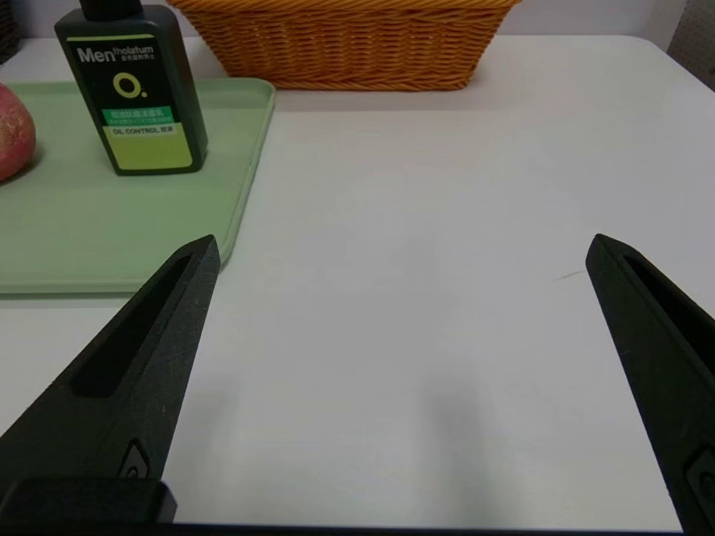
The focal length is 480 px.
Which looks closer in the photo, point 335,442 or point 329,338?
point 335,442

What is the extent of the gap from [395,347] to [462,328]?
0.035 metres

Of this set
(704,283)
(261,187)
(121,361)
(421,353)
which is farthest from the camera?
(261,187)

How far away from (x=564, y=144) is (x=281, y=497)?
0.326 meters

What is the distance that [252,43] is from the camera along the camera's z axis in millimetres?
411

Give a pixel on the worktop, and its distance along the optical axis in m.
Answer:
[437,222], 0.303 m

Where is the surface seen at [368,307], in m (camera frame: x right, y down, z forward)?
(0.006, 0.021, 0.251)

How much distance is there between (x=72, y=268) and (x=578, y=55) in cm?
51.7

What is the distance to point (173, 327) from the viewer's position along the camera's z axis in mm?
89

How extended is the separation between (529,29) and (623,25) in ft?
0.367

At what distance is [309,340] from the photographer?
23.6cm

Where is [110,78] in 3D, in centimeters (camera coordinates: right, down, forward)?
(-15.0, -11.5, 29.2)

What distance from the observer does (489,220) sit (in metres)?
0.304

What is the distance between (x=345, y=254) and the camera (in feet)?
0.926

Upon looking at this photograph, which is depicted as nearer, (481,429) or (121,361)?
(121,361)

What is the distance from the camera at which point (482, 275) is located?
26.8cm

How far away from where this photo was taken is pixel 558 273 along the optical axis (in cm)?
26.8

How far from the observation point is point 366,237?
29.4 centimetres
